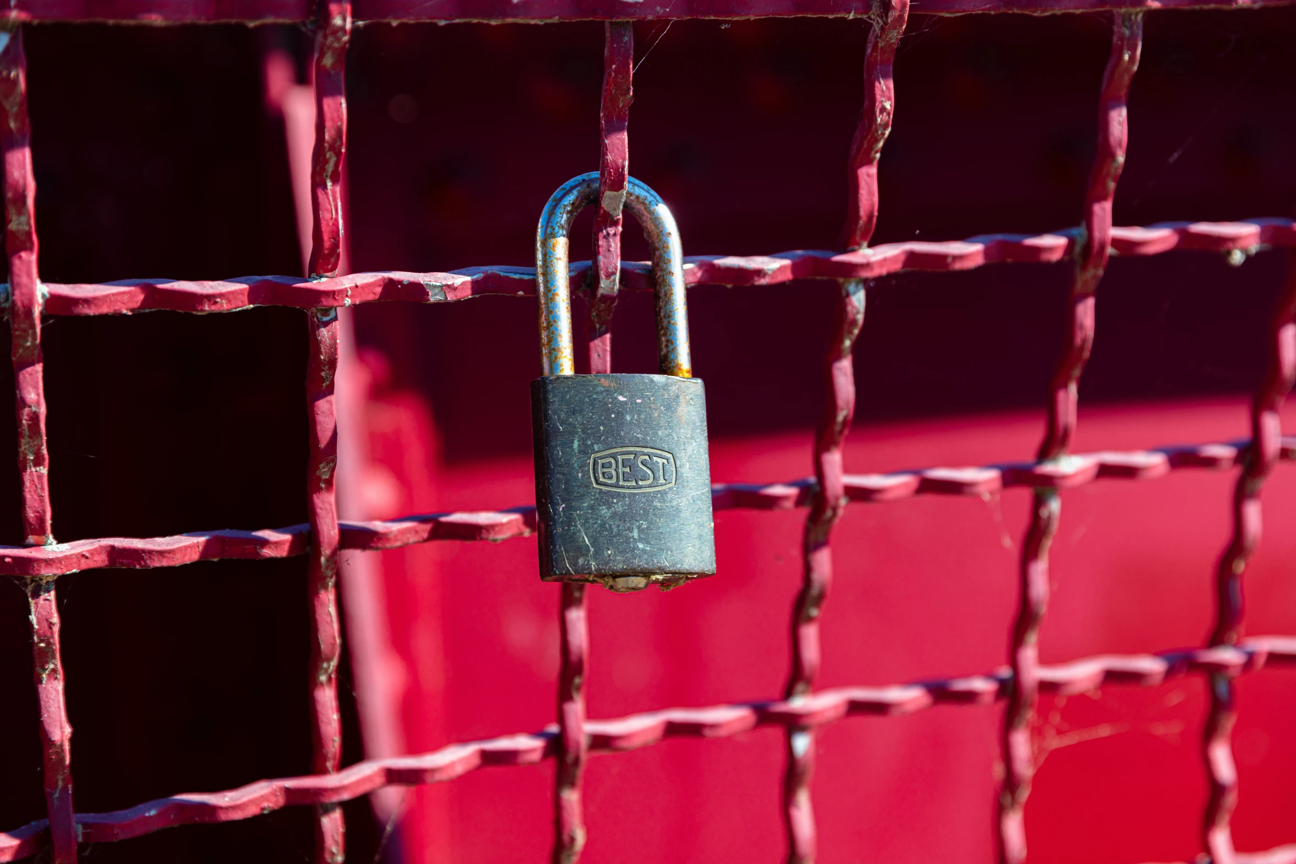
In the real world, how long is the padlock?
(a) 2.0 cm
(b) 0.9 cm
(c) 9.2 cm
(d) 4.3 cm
c
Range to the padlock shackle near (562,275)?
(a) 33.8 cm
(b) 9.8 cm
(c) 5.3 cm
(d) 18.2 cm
a
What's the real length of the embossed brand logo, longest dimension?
1.9 cm
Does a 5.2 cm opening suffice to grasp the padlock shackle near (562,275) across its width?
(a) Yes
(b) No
a
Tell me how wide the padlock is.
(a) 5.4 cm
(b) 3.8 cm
b
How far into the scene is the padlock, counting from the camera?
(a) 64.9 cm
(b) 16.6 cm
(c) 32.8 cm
c
